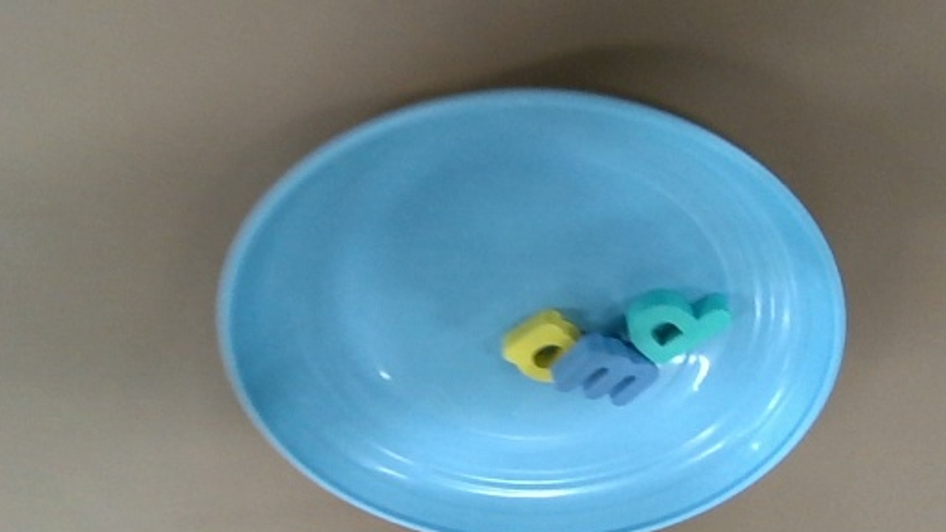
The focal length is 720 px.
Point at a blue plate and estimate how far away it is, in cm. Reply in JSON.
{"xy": [361, 253], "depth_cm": 22.4}
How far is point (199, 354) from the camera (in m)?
0.264
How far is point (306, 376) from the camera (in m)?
0.251
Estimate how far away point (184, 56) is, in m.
0.194
